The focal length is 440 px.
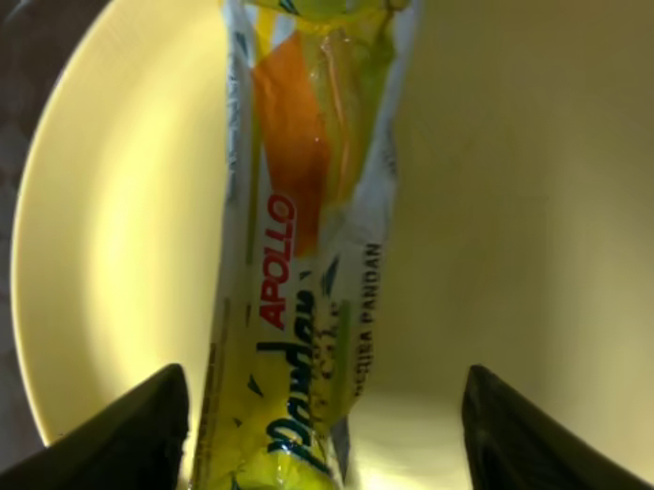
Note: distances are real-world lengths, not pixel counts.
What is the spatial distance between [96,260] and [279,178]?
5.6cm

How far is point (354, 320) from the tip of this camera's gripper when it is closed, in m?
0.020

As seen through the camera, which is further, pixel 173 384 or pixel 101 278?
pixel 101 278

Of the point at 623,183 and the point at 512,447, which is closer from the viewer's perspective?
the point at 512,447

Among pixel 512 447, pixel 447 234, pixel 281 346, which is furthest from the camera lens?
pixel 447 234

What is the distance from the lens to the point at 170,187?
11.4cm

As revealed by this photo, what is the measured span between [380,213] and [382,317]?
0.111ft

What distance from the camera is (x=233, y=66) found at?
10.1 cm

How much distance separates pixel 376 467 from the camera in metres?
0.112

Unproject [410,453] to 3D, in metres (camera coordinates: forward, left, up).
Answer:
(0.111, -0.021, -0.053)

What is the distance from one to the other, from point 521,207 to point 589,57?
4.2cm

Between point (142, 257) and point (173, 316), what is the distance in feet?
0.057

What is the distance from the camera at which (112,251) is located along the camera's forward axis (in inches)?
4.51

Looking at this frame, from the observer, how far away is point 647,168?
0.368ft

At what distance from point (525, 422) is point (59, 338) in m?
0.106

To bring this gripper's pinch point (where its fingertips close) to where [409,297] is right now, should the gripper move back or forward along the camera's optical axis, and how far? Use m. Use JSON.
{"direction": "forward", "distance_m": 0.021}

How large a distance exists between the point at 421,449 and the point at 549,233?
6.4 centimetres

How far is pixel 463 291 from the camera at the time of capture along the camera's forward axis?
11.5 cm

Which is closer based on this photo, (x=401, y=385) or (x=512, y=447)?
(x=512, y=447)

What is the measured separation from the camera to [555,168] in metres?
0.115

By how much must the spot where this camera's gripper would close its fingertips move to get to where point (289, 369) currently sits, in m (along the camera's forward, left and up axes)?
(0.001, 0.006, 0.007)

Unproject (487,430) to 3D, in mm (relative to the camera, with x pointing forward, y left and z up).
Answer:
(83, -30, -35)

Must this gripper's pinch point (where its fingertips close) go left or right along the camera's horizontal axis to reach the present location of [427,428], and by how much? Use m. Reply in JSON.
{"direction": "right", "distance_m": 0.027}

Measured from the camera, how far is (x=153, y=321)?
115 mm

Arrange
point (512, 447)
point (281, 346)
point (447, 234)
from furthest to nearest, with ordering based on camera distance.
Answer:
1. point (447, 234)
2. point (281, 346)
3. point (512, 447)

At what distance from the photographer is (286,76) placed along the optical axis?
0.327 ft

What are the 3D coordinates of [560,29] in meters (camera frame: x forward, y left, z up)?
(0.115, -0.061, 0.056)
